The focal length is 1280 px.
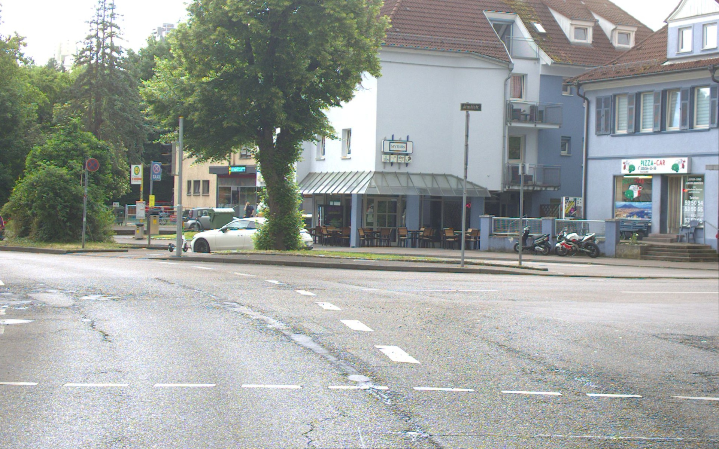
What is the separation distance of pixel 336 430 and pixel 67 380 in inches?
126

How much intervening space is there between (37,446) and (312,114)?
31278 mm

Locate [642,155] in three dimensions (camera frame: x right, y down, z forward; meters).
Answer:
(11.59, -2.59, 52.03)

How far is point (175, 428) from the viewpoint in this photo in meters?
8.54

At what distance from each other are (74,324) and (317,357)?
440cm

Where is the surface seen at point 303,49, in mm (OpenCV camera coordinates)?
(-1665, -5270, 39958)

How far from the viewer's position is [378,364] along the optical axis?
12.1m

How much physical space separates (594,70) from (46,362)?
52165 millimetres

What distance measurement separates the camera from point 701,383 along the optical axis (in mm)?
11706

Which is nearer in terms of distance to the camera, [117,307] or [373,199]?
[117,307]

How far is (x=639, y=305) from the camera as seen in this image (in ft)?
75.5

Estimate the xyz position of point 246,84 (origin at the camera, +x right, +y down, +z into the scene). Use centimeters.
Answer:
(-324, -394, 3763)

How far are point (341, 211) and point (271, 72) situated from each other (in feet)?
89.5

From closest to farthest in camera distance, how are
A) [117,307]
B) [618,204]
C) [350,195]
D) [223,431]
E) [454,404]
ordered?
[223,431], [454,404], [117,307], [618,204], [350,195]

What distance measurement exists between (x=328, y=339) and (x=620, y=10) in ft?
177

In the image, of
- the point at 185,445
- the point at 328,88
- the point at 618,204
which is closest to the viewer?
the point at 185,445

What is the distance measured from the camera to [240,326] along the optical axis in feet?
51.4

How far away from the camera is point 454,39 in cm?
5797

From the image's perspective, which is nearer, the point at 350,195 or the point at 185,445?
the point at 185,445

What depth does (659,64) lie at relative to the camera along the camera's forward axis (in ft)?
169

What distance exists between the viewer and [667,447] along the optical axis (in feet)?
27.4

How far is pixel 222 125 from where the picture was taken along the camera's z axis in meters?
38.9

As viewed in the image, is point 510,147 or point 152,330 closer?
point 152,330
